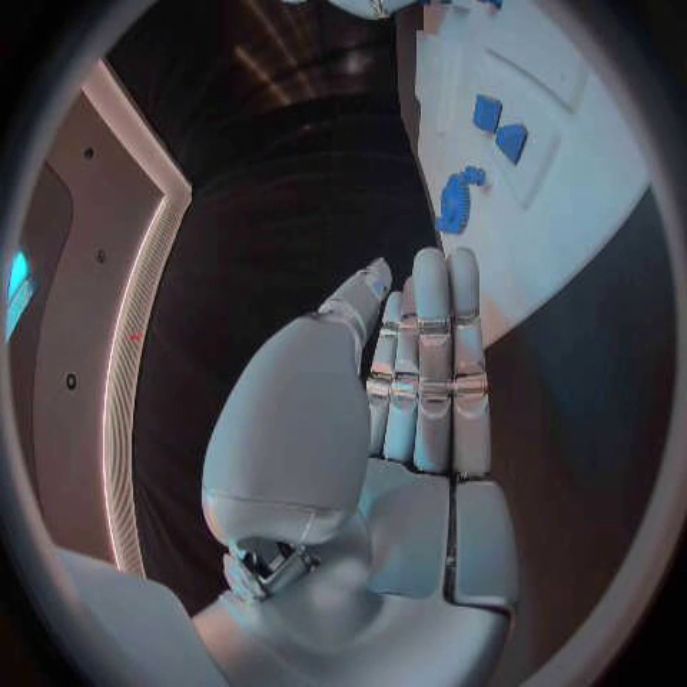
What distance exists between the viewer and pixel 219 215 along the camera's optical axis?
1002 mm

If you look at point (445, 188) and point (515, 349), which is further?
point (445, 188)

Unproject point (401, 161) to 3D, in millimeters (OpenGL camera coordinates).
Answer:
(301, 767, -820)

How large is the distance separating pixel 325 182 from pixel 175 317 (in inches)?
42.04

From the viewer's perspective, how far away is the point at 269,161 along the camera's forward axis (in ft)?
3.39

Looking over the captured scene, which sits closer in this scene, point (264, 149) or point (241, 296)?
point (241, 296)

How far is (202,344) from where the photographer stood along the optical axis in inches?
30.43

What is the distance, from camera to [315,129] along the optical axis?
37.47 inches

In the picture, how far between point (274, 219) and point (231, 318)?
44.8 cm

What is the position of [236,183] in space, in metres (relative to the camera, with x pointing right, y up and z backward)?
(-0.762, 0.890, -1.053)

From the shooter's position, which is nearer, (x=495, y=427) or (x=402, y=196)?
(x=495, y=427)

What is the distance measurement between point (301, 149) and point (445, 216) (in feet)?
4.09

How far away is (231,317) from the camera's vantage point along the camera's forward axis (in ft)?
2.52

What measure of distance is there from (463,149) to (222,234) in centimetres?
121.9

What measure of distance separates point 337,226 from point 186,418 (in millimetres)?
1003

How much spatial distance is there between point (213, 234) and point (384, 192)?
102.0 cm

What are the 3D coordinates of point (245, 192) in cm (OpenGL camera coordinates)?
(-63.7, 76.5, -99.3)

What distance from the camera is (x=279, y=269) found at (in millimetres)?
769

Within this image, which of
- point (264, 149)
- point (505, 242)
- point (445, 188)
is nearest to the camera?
point (505, 242)

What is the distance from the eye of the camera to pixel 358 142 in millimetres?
909

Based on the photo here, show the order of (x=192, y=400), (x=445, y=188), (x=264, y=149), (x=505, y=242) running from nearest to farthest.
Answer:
(x=505, y=242) → (x=445, y=188) → (x=192, y=400) → (x=264, y=149)

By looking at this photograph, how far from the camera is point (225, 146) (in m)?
0.96

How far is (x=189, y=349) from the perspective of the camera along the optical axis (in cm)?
78.9
